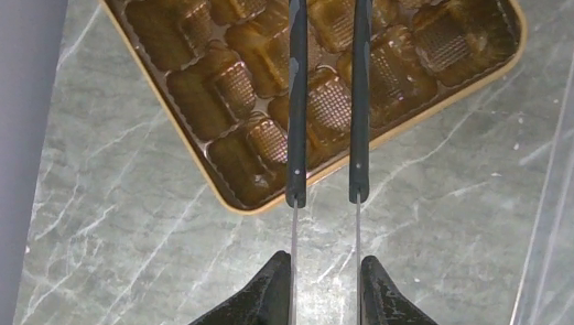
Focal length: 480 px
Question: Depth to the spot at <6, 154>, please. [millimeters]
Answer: about 358 mm

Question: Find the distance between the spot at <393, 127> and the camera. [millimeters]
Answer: about 239 mm

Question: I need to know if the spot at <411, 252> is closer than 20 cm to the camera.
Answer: no

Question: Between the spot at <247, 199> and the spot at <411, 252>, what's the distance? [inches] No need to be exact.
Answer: about 4 in

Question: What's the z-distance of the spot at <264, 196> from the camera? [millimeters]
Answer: about 280 mm

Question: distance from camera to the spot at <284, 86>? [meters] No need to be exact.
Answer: about 0.30 m

